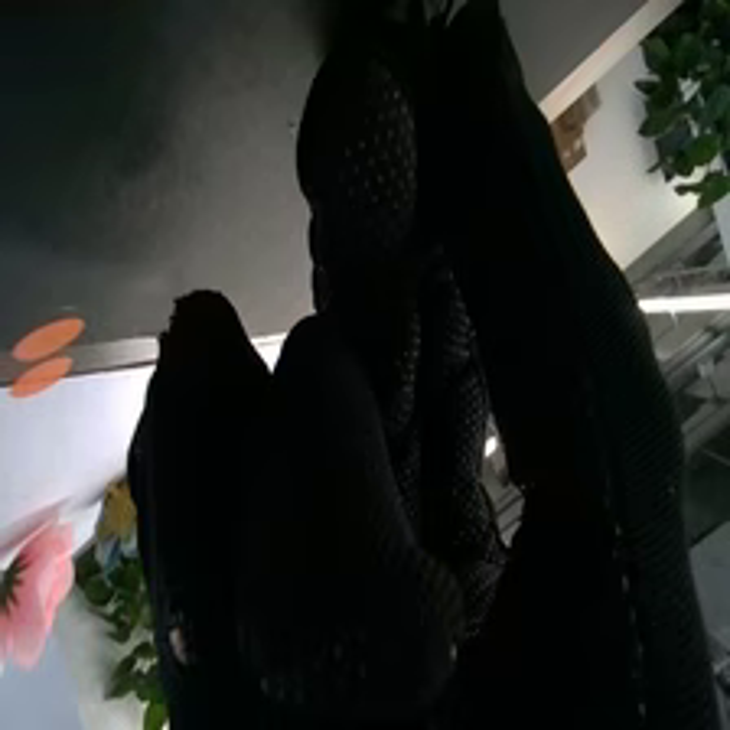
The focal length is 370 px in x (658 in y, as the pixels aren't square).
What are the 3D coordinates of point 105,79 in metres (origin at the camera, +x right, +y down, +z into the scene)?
(-0.044, -0.027, 0.061)

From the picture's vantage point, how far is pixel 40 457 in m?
0.15

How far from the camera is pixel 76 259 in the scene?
85mm

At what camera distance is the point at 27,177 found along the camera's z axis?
64mm

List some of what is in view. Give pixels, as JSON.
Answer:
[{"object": "pink flower", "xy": [30, 594]}]

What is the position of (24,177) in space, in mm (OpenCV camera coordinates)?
(-60, -18, 64)

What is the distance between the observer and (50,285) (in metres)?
0.09

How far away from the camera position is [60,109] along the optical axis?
0.06 meters

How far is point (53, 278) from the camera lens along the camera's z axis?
85 mm

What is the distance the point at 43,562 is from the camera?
20.4 centimetres

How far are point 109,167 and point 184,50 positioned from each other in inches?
0.88

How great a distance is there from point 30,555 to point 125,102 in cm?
21.7

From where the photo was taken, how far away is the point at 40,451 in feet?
0.48
